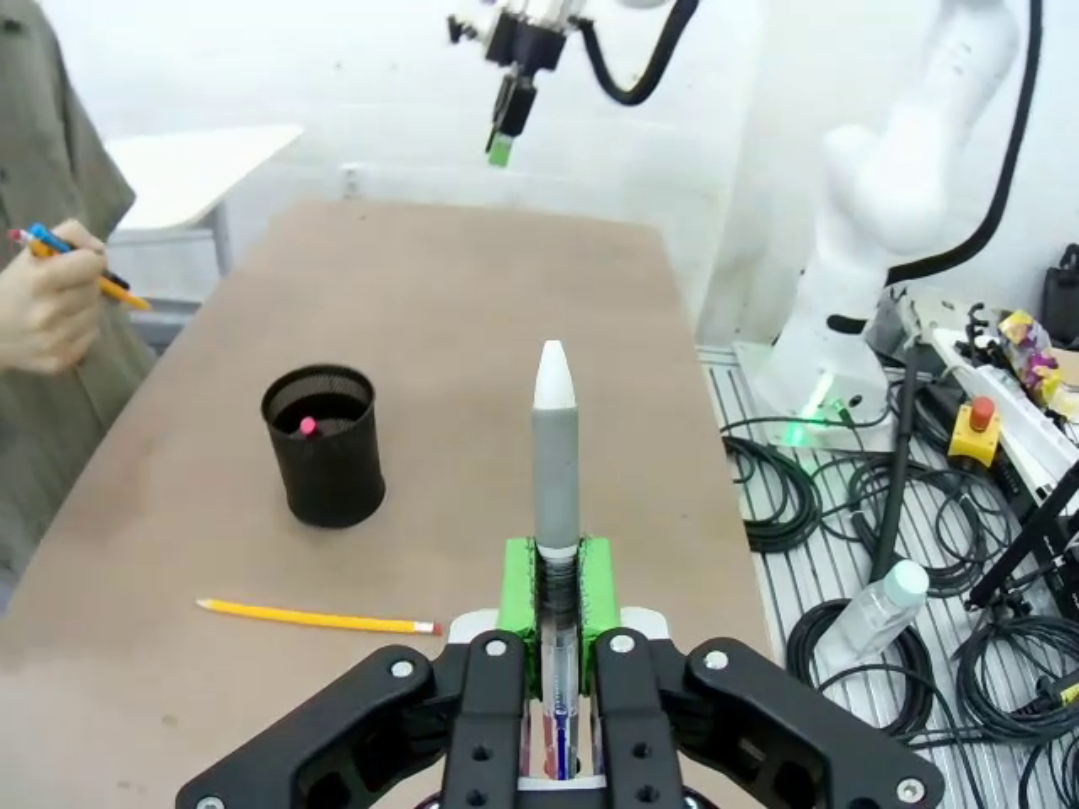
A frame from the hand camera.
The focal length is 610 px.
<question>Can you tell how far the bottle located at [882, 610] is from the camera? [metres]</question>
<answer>0.461</answer>
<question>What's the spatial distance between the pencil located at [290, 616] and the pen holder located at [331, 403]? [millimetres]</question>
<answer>164</answer>
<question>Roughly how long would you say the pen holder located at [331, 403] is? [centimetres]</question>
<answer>12.1</answer>
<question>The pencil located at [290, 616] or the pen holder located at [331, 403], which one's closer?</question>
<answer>pencil</answer>
